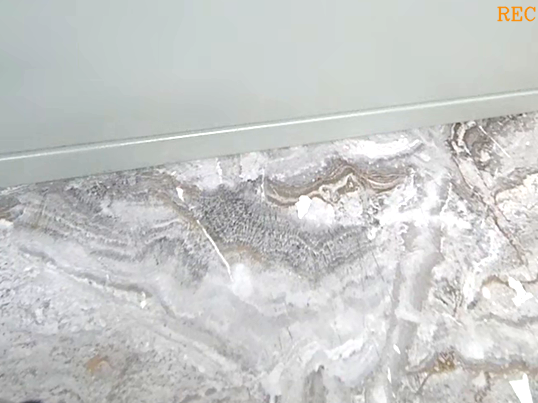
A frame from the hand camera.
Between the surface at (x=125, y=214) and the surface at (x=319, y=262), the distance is 9.4cm.
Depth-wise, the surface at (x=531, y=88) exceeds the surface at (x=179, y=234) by 6.1cm.
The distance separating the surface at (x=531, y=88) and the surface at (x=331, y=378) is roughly 21.3cm.
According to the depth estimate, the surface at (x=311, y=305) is 26.8cm from the camera.
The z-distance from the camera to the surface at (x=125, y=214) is 27.8cm.
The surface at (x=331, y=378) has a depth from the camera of 25.4cm.
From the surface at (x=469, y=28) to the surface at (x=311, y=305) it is 15.1cm.
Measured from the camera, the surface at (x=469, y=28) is 27.2cm away.
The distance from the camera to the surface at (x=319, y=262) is 28.0cm.
